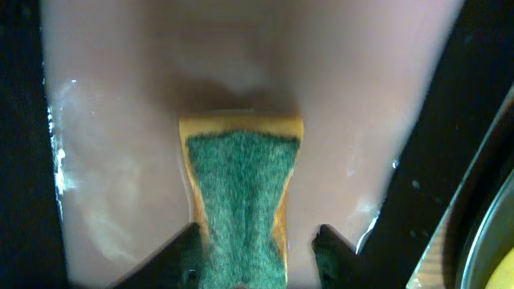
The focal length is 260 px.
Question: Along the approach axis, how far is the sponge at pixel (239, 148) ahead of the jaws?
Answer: 0.5cm.

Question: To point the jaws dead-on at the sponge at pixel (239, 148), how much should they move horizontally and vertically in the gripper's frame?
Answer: Left 0.5cm, up 3.4cm.

